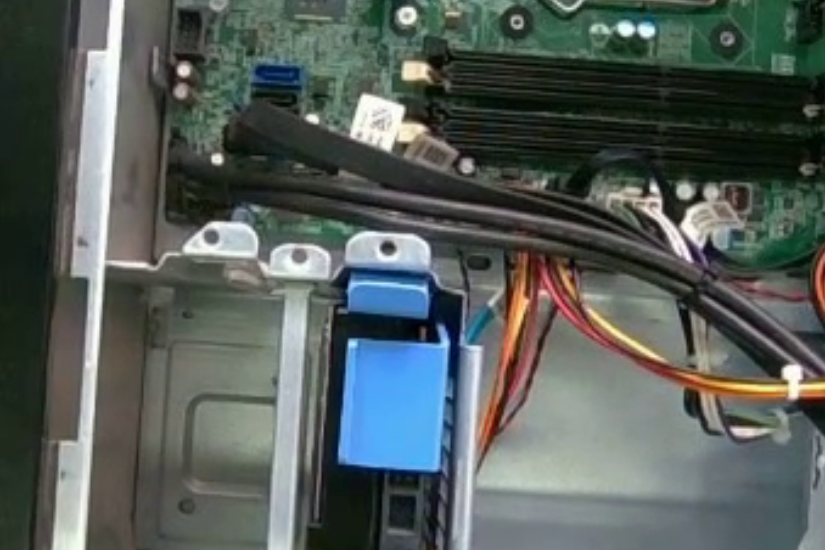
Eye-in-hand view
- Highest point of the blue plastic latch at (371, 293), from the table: 163 millimeters
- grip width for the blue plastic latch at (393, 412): 20 millimeters
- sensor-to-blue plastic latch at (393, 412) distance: 196 millimeters
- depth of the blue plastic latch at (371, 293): 191 millimeters
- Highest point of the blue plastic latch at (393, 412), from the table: 158 millimeters
